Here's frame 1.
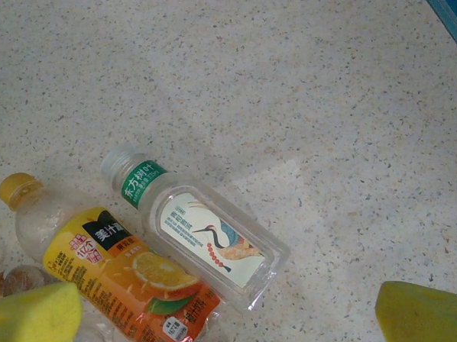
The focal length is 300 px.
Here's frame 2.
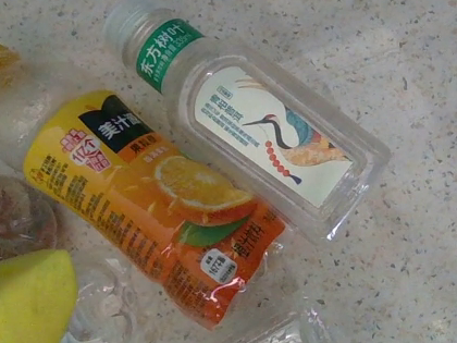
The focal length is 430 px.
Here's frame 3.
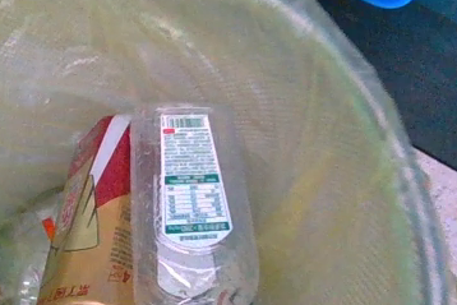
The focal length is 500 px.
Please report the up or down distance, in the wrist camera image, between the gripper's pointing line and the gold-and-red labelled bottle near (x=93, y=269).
12.2 cm down.
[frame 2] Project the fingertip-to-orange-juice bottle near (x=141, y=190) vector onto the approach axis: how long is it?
9.1 cm.
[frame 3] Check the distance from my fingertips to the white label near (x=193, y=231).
13.9 cm.
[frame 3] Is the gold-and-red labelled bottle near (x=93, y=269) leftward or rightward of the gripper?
Left.
